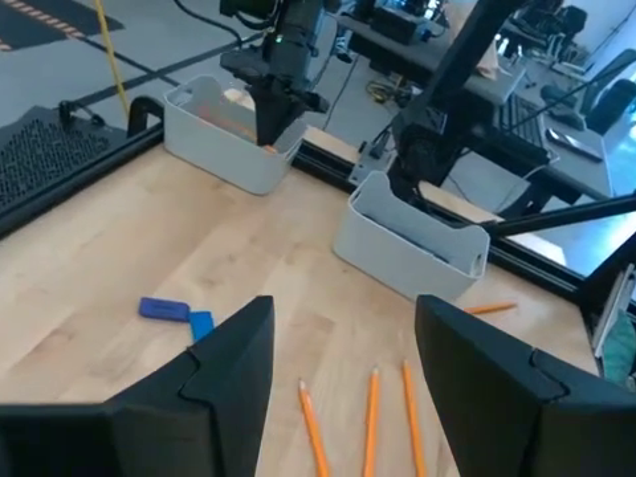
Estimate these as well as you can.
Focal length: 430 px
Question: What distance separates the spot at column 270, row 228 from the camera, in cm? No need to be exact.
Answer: 59 centimetres

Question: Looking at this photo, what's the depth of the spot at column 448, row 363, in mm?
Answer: 87 millimetres

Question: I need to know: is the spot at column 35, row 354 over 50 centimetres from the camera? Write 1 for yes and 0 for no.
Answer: 0

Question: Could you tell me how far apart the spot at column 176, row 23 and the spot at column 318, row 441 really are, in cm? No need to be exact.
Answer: 379 centimetres

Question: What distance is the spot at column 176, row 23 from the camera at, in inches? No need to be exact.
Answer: 135 inches

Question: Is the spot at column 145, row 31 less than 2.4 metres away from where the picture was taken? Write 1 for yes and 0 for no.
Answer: 0

